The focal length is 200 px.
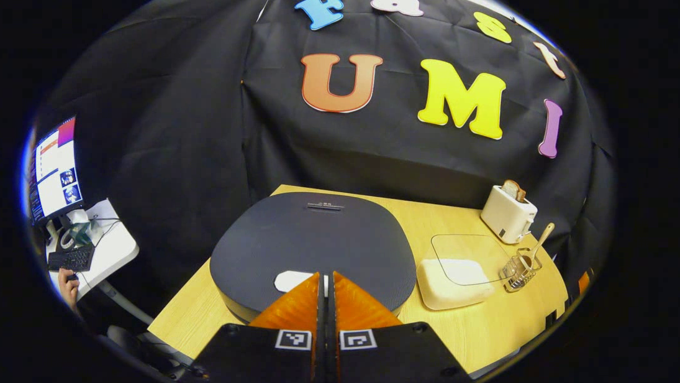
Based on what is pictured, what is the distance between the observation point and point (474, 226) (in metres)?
0.59

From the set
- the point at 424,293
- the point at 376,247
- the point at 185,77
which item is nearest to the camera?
the point at 376,247

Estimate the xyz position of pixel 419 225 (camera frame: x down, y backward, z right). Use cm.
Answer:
(12.2, -58.9, 25.7)

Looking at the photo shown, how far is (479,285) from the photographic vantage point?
23.1cm

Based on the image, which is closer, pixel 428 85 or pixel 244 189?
pixel 428 85

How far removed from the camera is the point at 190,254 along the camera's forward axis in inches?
28.28

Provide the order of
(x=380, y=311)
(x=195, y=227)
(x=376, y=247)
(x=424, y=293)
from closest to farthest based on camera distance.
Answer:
(x=380, y=311)
(x=376, y=247)
(x=424, y=293)
(x=195, y=227)

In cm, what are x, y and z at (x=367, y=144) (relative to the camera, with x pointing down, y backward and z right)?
(-19.0, -68.2, 9.9)

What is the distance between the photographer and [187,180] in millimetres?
634

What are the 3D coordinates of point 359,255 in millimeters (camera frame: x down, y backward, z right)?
(75, -193, 21)

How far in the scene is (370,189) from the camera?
0.78 meters

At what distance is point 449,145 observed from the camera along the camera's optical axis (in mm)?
617

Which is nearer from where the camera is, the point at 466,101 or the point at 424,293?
the point at 424,293

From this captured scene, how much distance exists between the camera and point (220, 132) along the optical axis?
2.222 feet

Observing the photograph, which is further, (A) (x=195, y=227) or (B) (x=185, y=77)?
(A) (x=195, y=227)

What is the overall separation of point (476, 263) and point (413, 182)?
1.405 ft

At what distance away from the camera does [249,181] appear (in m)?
0.87

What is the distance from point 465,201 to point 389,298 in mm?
755

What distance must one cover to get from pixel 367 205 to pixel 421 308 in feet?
0.83

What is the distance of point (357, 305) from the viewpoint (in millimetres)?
99

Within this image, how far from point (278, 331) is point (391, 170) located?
0.70 metres

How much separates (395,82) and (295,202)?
23.98 inches

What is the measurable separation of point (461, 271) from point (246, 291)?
1.436 feet
